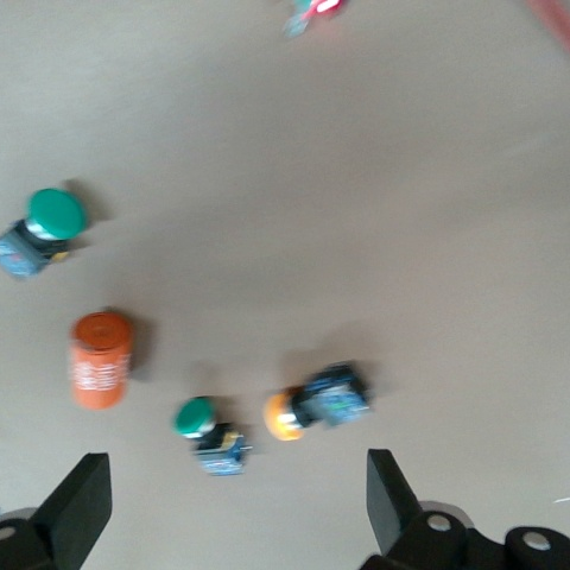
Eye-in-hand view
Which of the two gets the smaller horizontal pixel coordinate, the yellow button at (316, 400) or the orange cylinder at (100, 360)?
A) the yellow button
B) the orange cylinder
B
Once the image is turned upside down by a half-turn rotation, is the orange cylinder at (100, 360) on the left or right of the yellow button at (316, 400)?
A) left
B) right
B
